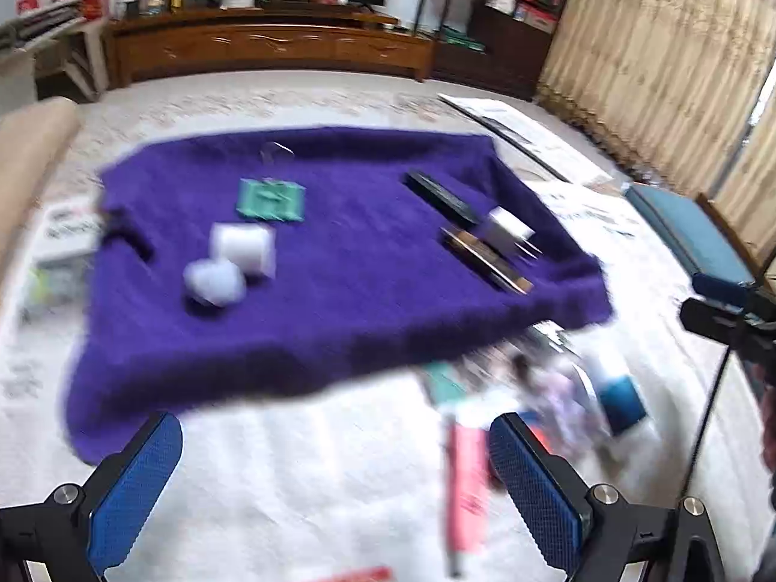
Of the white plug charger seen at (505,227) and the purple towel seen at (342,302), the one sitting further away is the white plug charger.
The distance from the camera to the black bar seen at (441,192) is 30cm.
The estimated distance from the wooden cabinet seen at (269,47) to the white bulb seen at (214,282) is 197cm.
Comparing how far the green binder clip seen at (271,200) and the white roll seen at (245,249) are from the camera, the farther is the green binder clip.
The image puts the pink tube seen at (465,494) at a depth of 15cm.
